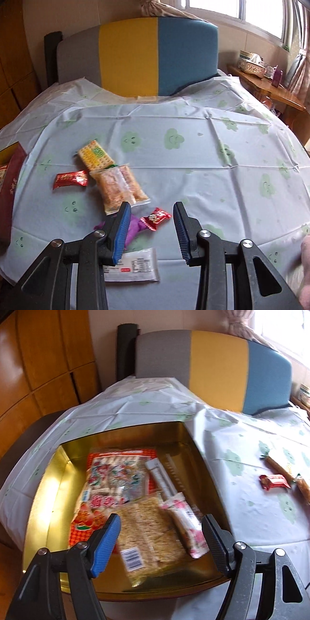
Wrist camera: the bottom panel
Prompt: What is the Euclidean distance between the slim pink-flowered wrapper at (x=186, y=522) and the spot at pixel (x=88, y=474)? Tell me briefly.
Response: roughly 19 cm

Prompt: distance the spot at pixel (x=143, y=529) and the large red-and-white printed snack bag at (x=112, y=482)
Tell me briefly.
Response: Looks like 10 cm.

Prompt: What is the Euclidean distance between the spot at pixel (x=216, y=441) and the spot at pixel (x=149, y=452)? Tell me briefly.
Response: Best guess: 15 cm.

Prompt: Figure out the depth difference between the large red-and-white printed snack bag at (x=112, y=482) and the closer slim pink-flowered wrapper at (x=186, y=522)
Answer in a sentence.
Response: The large red-and-white printed snack bag at (x=112, y=482) is 8 cm farther back.

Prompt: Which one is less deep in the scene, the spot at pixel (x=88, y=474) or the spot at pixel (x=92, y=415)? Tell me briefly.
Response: The nearer one is the spot at pixel (x=88, y=474).

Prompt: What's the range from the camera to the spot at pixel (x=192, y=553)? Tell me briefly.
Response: Estimated at 13 cm.

